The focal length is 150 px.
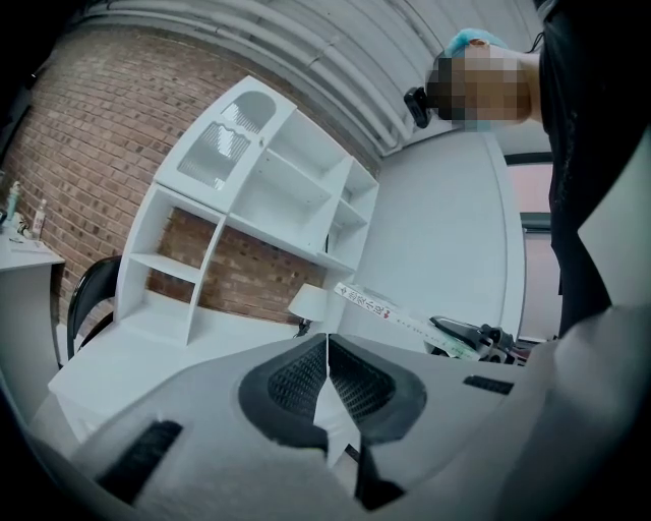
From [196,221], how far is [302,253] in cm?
56.9

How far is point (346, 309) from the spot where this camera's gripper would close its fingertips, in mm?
1175

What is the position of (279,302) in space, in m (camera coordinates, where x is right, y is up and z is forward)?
(-0.292, -0.266, 0.917)

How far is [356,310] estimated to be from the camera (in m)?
1.143

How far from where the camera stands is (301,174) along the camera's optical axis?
2.082ft

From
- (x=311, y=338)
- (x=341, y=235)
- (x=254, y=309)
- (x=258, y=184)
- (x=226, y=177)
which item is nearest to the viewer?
(x=311, y=338)

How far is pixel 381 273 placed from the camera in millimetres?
1095

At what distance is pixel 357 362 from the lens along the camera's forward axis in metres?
0.076

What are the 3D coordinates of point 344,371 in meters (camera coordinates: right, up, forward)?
(0.012, -0.073, 0.087)

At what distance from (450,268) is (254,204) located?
1.144 metres

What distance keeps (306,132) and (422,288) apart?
1122mm

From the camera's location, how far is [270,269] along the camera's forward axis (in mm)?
873

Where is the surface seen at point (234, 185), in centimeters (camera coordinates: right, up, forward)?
(-32.0, 26.0, 46.0)

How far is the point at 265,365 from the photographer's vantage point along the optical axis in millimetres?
65

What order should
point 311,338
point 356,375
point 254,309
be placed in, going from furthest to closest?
point 254,309
point 311,338
point 356,375

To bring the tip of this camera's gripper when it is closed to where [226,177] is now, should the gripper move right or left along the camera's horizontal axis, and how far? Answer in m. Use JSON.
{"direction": "left", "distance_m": 0.363}

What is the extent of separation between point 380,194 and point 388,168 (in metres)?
0.360

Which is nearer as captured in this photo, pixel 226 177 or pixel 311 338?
pixel 311 338

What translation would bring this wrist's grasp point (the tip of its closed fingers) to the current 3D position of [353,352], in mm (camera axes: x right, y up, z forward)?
(8, 0, -29)

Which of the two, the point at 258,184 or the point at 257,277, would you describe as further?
the point at 257,277

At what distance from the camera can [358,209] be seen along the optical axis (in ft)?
3.300

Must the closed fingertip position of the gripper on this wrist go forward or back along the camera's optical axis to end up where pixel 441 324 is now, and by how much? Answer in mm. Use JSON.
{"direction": "forward", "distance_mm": 80}

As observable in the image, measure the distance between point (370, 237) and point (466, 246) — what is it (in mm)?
730

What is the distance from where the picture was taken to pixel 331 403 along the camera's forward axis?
1.695 feet

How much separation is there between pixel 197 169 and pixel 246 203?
0.324m

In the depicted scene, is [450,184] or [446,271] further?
[450,184]

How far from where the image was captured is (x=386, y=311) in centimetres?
17.7
